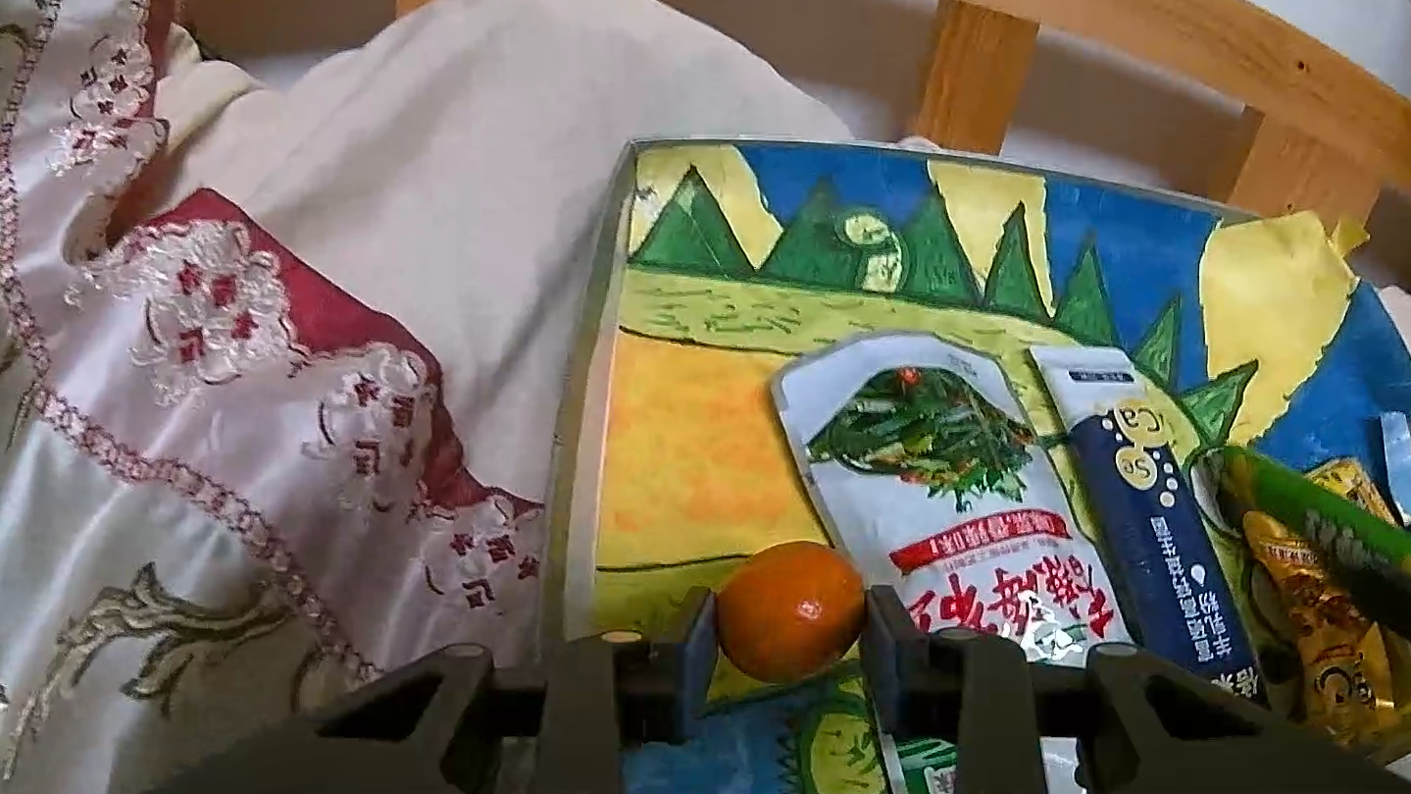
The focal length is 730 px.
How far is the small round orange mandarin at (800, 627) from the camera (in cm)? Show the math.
Physical size ~ 2.7 cm
Edge pixels: (751, 557), (829, 667)
Size in the image = sqrt((829 - 751)**2 + (667 - 557)**2) = 135 px
Depth = focal length * physical size / size in the image = 730 * 2.7 / 135 = 14.6 cm
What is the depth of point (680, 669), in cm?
10.2
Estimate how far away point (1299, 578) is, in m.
0.208
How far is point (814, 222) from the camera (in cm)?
27.6
